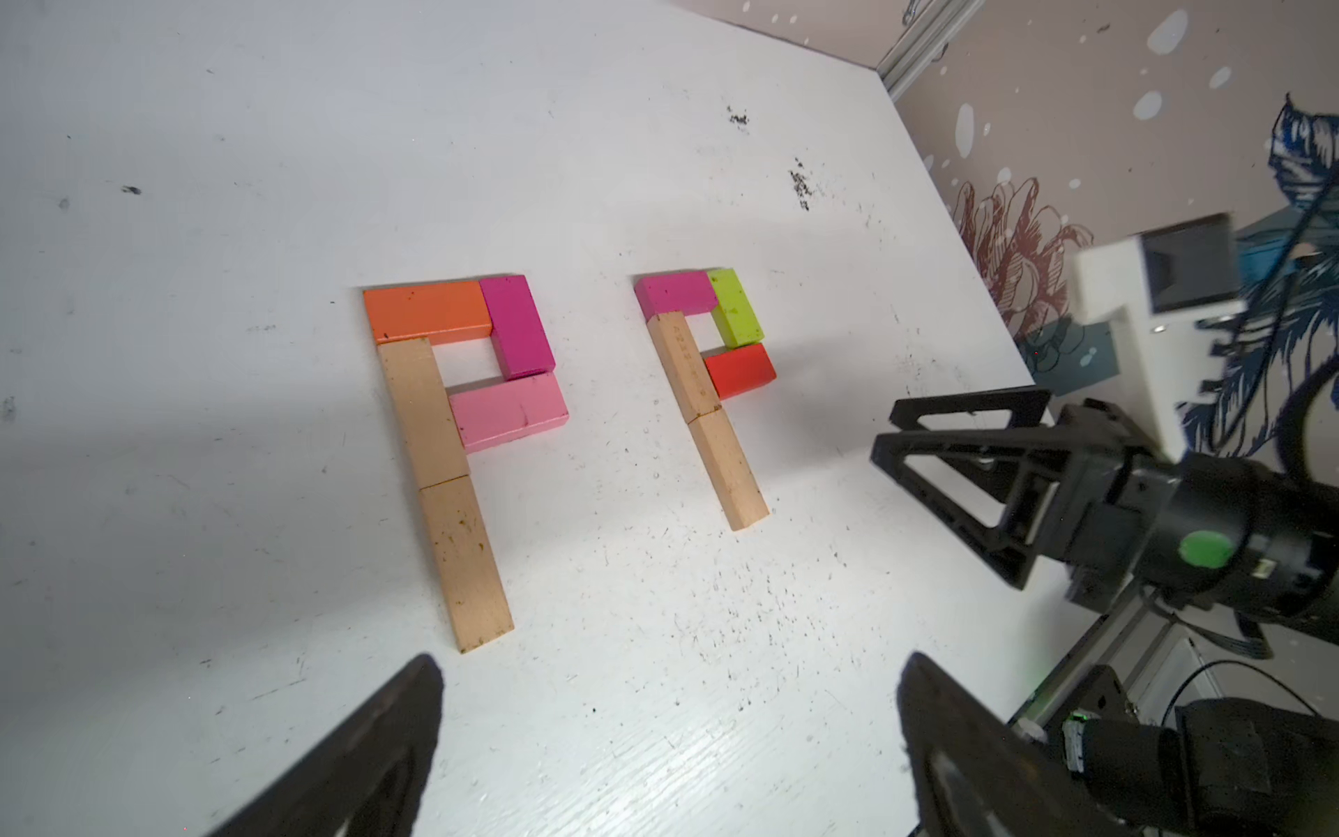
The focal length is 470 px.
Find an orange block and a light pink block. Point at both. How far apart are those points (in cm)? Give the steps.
Orange block: pixel (439, 312), depth ≈ 26.2 cm
Light pink block: pixel (518, 408), depth ≈ 26.4 cm
Gap across the image ≈ 6.6 cm
Depth gap = 26.4 − 26.2 = 0.2 cm
Total distance = √(gap across the image² + depth gap²) = √(6.6² + 0.2²) = 6.6 cm
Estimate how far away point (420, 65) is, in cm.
33.0
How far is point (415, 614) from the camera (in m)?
0.224
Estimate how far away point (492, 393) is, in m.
0.260
